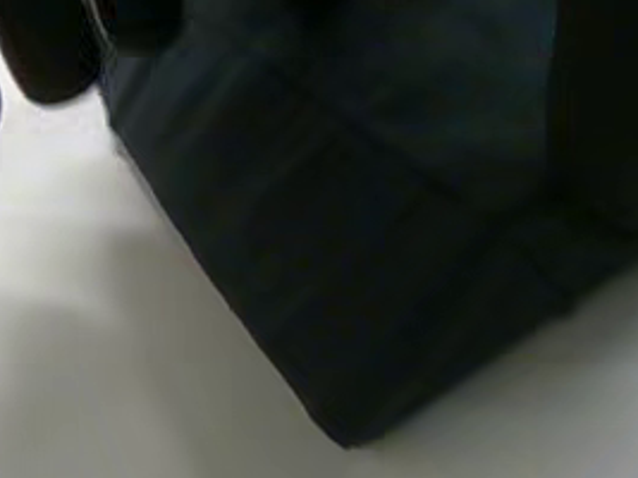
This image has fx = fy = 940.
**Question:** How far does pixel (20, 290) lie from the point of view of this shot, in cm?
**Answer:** approx. 18.4 centimeters

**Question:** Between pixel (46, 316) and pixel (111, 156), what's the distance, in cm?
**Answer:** approx. 5.6 centimeters

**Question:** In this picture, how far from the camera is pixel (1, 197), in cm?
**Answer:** approx. 22.3 centimeters

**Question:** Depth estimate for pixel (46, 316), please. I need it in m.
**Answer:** approx. 0.171 meters

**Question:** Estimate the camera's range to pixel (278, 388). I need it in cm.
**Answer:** approx. 13.4 centimeters

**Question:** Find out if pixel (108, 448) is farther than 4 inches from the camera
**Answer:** yes

